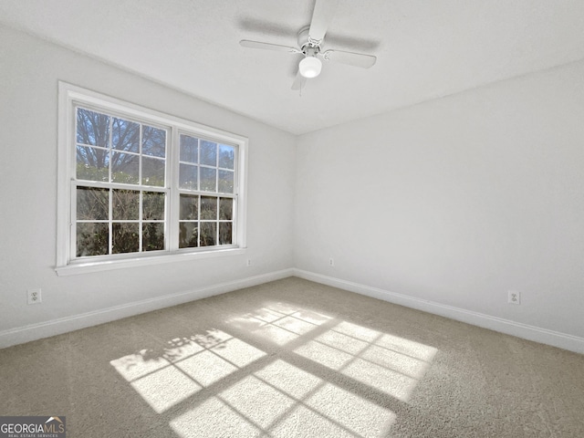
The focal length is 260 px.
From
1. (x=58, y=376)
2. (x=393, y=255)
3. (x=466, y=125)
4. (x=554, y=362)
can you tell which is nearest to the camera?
(x=58, y=376)

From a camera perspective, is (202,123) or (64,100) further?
(202,123)

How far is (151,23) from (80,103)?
46.3 inches

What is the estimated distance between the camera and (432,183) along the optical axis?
3.17 m

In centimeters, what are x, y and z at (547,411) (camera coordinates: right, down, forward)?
(156, 118, 159)

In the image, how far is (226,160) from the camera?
151 inches

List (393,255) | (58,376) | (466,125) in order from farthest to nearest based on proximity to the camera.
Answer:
1. (393,255)
2. (466,125)
3. (58,376)

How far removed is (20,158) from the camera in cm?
218

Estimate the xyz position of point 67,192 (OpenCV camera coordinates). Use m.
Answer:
(-2.09, -0.25, 2.42)

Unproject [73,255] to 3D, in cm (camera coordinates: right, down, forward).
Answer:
(-213, 35, 253)

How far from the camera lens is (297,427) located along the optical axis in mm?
1427

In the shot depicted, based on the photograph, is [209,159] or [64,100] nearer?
[64,100]

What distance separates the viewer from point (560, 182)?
95.0 inches

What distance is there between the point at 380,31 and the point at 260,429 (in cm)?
283

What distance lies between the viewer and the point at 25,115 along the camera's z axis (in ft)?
7.22

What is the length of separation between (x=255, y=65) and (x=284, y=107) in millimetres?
1017

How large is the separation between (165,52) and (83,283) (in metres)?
2.32

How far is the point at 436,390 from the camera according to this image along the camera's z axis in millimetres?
1759

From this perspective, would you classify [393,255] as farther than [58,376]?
Yes

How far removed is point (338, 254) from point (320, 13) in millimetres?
3190

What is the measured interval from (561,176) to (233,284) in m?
3.88

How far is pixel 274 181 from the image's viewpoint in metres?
4.41

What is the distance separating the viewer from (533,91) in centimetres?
253
